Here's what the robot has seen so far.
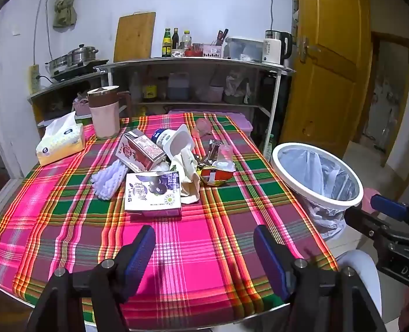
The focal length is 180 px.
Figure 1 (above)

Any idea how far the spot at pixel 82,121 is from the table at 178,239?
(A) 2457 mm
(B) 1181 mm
(B) 1181 mm

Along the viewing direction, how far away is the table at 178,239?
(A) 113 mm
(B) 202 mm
(B) 202 mm

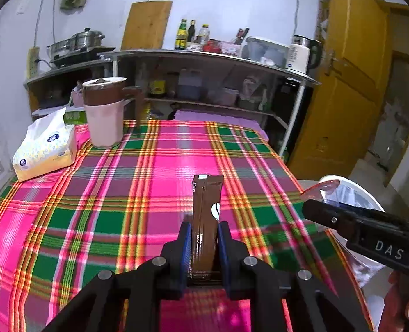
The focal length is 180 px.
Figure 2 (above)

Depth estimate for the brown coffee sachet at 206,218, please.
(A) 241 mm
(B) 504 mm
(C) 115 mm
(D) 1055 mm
(C) 115 mm

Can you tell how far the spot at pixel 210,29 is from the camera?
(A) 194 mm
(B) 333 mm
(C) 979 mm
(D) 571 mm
(C) 979 mm

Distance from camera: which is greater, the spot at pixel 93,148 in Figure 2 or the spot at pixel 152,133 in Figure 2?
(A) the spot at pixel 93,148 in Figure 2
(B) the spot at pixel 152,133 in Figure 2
(B) the spot at pixel 152,133 in Figure 2

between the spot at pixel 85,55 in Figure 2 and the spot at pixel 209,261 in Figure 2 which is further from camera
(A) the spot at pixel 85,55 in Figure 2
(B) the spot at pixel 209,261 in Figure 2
(A) the spot at pixel 85,55 in Figure 2

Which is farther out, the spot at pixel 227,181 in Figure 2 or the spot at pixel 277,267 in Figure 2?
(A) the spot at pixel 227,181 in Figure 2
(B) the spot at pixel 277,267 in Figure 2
(A) the spot at pixel 227,181 in Figure 2

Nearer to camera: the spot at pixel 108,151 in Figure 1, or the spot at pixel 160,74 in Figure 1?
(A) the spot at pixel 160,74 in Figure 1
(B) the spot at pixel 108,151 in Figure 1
(B) the spot at pixel 108,151 in Figure 1

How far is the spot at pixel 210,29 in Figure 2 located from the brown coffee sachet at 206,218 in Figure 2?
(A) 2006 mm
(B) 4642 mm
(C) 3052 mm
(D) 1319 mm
(D) 1319 mm

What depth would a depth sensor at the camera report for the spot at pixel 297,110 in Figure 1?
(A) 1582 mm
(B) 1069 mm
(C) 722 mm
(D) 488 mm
(B) 1069 mm

